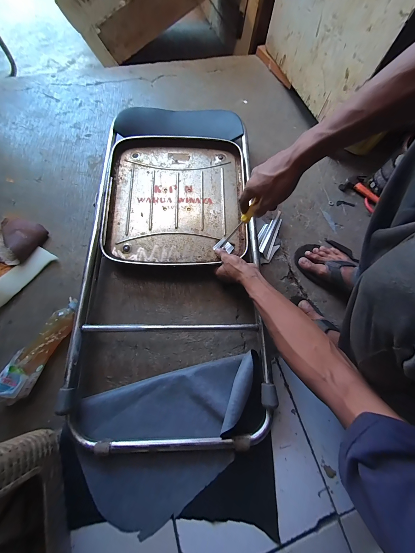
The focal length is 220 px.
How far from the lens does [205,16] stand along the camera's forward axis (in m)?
1.204

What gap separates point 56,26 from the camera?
108.0 centimetres

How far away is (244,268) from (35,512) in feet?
2.105

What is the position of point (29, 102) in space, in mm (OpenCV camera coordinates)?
(-640, -627, 727)

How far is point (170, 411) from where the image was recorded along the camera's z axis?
0.483m

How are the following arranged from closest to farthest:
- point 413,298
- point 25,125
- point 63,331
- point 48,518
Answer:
point 413,298
point 48,518
point 63,331
point 25,125

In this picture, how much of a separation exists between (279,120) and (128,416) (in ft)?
3.357

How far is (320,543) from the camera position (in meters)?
0.437

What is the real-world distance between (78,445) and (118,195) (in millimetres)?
566

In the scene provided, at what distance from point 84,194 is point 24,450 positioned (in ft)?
1.965

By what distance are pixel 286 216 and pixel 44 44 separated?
1.531 meters

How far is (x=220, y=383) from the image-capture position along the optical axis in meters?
0.499

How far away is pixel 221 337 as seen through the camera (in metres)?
0.550

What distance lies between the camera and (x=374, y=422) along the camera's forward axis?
0.799 feet

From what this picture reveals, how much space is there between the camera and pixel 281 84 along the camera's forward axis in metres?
0.836

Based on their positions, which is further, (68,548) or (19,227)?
(19,227)

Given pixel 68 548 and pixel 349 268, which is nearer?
pixel 68 548

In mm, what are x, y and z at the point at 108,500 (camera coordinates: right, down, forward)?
(-181, 403, 421)

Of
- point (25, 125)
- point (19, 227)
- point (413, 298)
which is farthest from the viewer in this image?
point (25, 125)

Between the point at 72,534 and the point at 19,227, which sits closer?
the point at 72,534

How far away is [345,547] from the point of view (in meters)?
0.439

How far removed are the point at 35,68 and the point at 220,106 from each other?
3.209ft

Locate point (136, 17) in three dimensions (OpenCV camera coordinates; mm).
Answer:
(-306, -1113, 853)
